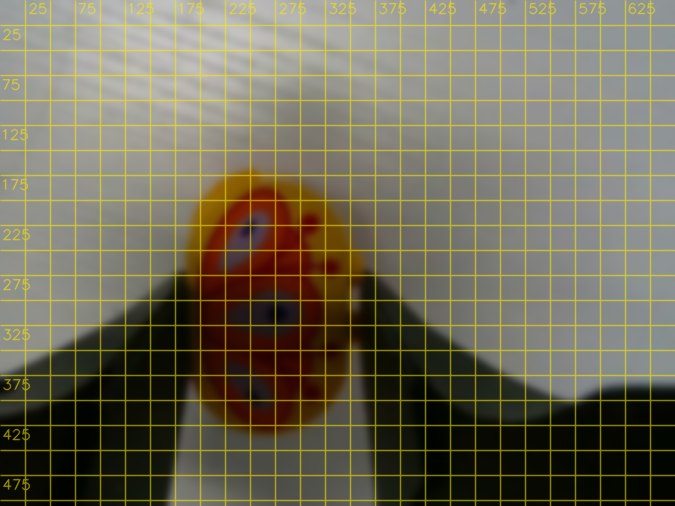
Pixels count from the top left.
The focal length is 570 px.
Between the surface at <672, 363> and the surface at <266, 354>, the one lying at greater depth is the surface at <672, 363>.
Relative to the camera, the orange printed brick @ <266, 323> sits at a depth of 13.6 cm.
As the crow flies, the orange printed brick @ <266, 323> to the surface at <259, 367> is 1.1 cm.
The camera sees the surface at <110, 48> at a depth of 15.1 cm.
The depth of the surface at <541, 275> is 17.8 cm.
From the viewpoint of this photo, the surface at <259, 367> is 13.8 cm away.
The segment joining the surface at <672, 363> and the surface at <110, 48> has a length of 19.6 cm.
